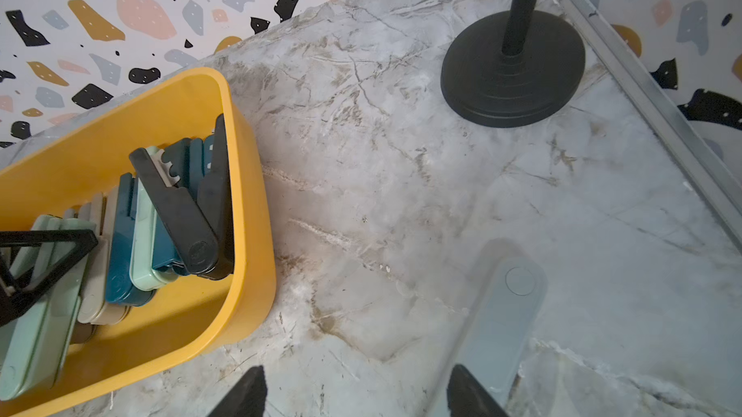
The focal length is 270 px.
In the wrist cam view, is the black stand located at (x=513, y=67) up or down from where the gripper points, and by how much?
a) down 3.8 inches
b) up 3.8 inches
Answer: b
how far do the fingers have to go forward to get to the black stand located at (x=513, y=67)
a) 4.3 inches
b) 2.4 inches
c) 7.9 inches
d) 14.3 inches
Answer: c
Relative to the gripper, how far over to the left or right is the yellow storage box located at (x=251, y=278)?
a) left 2.8 inches
b) right 2.8 inches
Answer: a
What depth does the camera see the yellow storage box located at (x=251, y=278) at?
a) 7.1 inches
b) 3.9 inches
Answer: a
The black stand located at (x=513, y=67) sideways from the fingers: how far?
a) right 5.1 inches
b) left 5.1 inches
Answer: a
